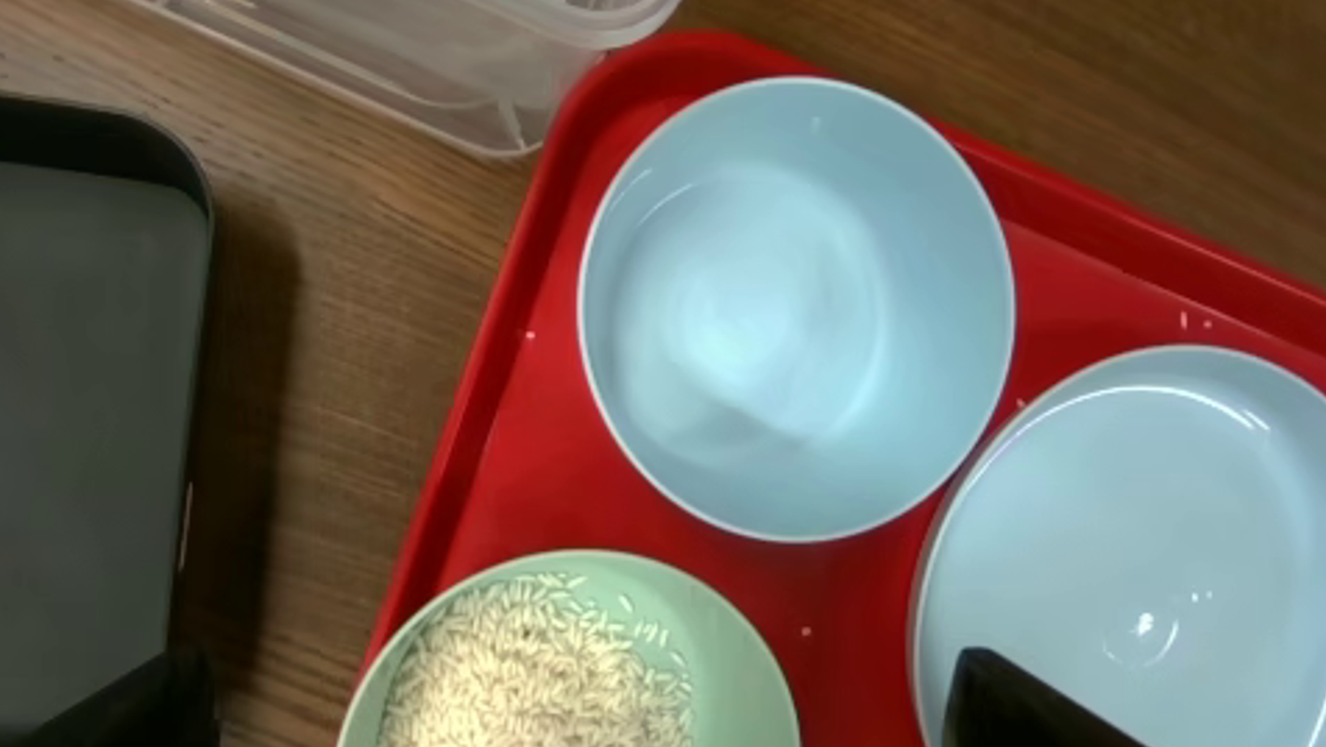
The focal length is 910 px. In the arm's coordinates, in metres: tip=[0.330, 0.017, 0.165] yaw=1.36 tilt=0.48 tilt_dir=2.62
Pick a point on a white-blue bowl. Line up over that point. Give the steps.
White-blue bowl: at (795, 302)
Spot straight below the gripper: (490, 491)
Gap right in the picture ~ 0.092 m
Gap up in the picture ~ 0.058 m
Picture right, in the arm's axes = (cos(yaw), sin(yaw)) = (cos(1.36), sin(1.36)) = (0.209, 0.978)
Picture up, in the arm's axes = (-sin(yaw), cos(yaw)) = (-0.978, 0.209)
Move = gap right * picture right + gap up * picture up = 0.092 * (0.209, 0.978) + 0.058 * (-0.978, 0.209) = (-0.037, 0.102) m
Goal = tip + move = (0.330, 0.017) + (-0.037, 0.102) = (0.293, 0.119) m
Length of the move = sqrt((-0.037)**2 + 0.102**2) = 0.109 m
Lined up before the move (within 0.02 m)? 0.109 >= 0.02, so no
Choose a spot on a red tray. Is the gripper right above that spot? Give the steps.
Red tray: at (1124, 285)
Spot straight below the gripper: (490, 491)
Gap right in the picture ~ 0.210 m
Gap up in the picture ~ 0.066 m
Picture right, in the arm's axes = (cos(yaw), sin(yaw)) = (cos(1.36), sin(1.36)) = (0.209, 0.978)
Picture up, in the arm's axes = (-sin(yaw), cos(yaw)) = (-0.978, 0.209)
Move = gap right * picture right + gap up * picture up = 0.210 * (0.209, 0.978) + 0.066 * (-0.978, 0.209) = (-0.021, 0.219) m
Goal = tip + move = (0.330, 0.017) + (-0.021, 0.219) = (0.309, 0.236) m
Length of the move = sqrt((-0.021)**2 + 0.219**2) = 0.220 m
Lined up (within 0.02 m)? 0.220 >= 0.02, so no
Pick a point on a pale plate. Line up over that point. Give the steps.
Pale plate: at (1174, 556)
Spot straight below the gripper: (490, 491)
Gap right in the picture ~ 0.232 m
Gap up in the picture ~ -0.024 m
Picture right, in the arm's axes = (cos(yaw), sin(yaw)) = (cos(1.36), sin(1.36)) = (0.209, 0.978)
Picture up, in the arm's axes = (-sin(yaw), cos(yaw)) = (-0.978, 0.209)
Move = gap right * picture right + gap up * picture up = 0.232 * (0.209, 0.978) + (-0.024) * (-0.978, 0.209) = (0.072, 0.222) m
Goal = tip + move = (0.330, 0.017) + (0.072, 0.222) = (0.402, 0.239) m
Length of the move = sqrt(0.072**2 + 0.222**2) = 0.233 m
Lined up before the move (within 0.02 m)? 0.233 >= 0.02, so no
